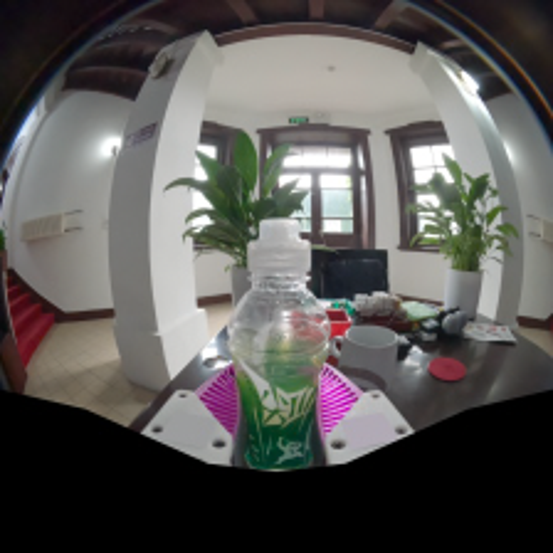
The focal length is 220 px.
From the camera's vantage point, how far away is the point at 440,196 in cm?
52.5

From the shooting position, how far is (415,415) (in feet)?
0.637

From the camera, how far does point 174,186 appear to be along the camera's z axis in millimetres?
503

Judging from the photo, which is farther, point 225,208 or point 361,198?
point 361,198

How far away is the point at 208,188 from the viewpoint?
1.766ft

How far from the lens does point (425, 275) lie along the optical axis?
281.5 cm

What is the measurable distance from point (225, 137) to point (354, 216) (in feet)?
8.822

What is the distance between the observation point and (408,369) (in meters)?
0.315

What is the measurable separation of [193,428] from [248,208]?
520 millimetres

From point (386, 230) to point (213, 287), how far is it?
2987 mm

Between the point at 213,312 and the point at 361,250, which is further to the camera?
the point at 213,312

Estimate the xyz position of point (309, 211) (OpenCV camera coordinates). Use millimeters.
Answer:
(552, -1111, 3598)

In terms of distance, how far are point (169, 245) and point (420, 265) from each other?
3.370 m

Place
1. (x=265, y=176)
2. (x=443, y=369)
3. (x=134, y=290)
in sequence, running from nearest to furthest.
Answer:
(x=443, y=369)
(x=265, y=176)
(x=134, y=290)

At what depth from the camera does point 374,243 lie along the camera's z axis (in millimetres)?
3112

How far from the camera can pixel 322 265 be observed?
111.1 cm

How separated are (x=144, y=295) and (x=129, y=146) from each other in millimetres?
965

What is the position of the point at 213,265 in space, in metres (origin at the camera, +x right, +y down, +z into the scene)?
(-1.073, -0.165, 3.492)

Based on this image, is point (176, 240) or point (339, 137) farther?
point (339, 137)

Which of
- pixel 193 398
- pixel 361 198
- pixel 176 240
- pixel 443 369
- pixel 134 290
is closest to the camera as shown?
pixel 193 398

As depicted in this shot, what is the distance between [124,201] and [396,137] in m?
3.882

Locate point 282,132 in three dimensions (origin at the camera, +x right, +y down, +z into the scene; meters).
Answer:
(0.082, -2.450, 3.099)

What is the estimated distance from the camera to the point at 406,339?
39.3cm
